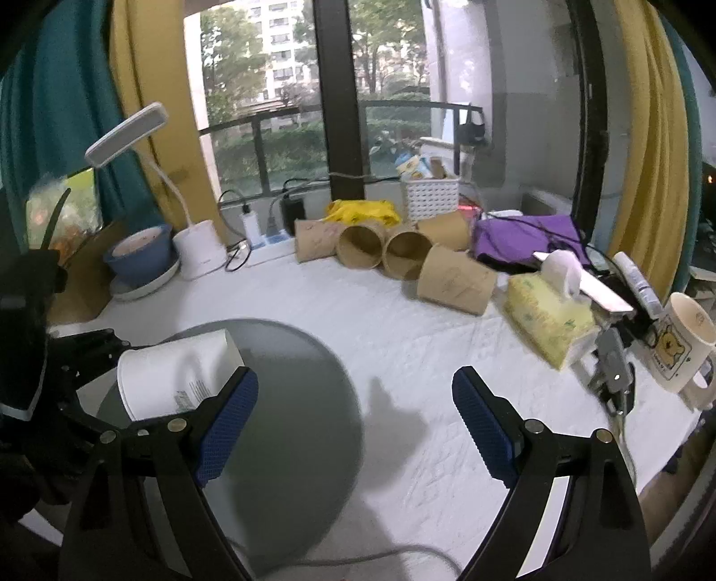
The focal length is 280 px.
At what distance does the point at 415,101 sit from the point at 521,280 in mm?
483

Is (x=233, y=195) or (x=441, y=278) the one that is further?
(x=233, y=195)

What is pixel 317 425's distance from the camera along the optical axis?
0.21 metres

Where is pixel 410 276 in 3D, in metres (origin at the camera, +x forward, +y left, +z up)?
(0.390, -0.081, 0.022)

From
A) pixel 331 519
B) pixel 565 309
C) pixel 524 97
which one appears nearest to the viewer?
pixel 331 519

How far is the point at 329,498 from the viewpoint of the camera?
6.22 inches

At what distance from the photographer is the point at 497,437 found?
0.217 ft

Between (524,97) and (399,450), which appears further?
(524,97)

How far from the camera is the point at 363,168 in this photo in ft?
1.90

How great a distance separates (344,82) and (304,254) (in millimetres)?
366

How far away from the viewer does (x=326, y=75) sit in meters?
0.42

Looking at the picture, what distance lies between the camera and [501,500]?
135mm

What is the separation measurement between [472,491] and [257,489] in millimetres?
161

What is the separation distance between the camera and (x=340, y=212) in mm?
477

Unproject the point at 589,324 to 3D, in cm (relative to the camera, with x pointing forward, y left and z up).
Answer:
(19.3, -22.7, -3.1)

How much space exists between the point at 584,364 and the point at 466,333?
5.79 inches

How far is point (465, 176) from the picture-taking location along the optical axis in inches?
25.16

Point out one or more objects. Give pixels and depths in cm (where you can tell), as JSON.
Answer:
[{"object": "bear mug", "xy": [680, 344]}, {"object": "yellow tissue pack", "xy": [551, 317], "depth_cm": 22.6}, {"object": "grey round mat", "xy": [287, 402], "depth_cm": 23.3}]
